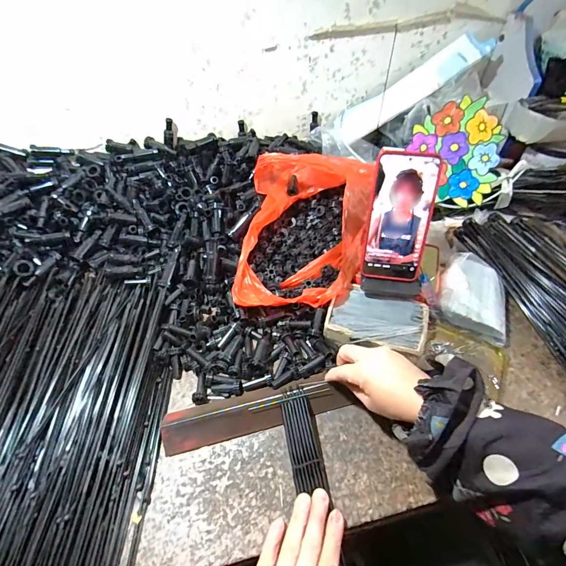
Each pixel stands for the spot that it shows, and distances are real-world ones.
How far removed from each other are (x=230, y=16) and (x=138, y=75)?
0.615 ft

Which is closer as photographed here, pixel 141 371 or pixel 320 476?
pixel 320 476

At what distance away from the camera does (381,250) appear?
1.511 ft

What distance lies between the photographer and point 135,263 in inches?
20.80

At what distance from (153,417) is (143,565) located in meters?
0.138

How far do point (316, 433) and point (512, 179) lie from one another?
560mm

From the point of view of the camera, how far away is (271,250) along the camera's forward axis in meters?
0.525

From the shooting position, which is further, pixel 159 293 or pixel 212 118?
pixel 212 118

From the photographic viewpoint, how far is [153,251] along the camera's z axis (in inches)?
22.73

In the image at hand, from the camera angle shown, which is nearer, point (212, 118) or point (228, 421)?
point (228, 421)

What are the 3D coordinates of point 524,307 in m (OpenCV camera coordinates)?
(0.348, 0.035, 0.493)

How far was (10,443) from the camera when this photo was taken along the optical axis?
381mm

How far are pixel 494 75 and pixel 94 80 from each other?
78.5cm

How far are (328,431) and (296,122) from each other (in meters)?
0.599

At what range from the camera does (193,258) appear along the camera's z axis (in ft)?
1.762

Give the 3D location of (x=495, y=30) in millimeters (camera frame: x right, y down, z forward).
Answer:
(423, -502, 684)

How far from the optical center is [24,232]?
56.5cm

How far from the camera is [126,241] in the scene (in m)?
0.583

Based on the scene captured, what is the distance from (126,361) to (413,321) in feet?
1.249

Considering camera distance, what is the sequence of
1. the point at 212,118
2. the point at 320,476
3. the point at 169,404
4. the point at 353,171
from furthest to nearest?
the point at 212,118
the point at 353,171
the point at 169,404
the point at 320,476

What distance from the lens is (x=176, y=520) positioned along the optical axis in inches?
13.82

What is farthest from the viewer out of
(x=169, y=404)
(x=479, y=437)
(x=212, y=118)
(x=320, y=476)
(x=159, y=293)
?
(x=212, y=118)

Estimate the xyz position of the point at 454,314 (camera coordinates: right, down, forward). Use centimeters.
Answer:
(23.2, 4.3, 46.6)
